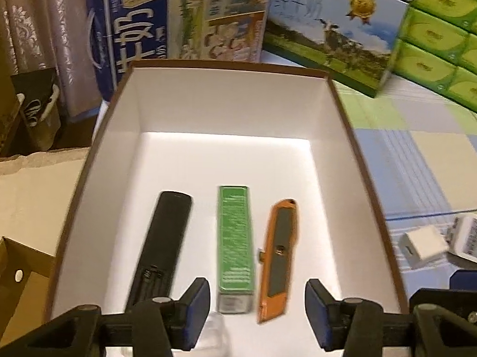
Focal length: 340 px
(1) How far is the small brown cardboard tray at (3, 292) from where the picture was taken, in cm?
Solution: 48.1 centimeters or so.
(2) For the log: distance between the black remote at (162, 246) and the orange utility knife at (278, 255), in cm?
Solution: My estimate is 12.0 centimeters.
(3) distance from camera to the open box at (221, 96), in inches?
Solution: 16.4 inches or so.
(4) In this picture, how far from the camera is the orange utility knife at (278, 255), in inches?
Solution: The depth is 13.5 inches.
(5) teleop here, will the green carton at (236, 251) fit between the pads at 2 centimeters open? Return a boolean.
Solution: false
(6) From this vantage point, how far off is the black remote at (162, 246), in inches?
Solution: I'd say 13.4 inches.
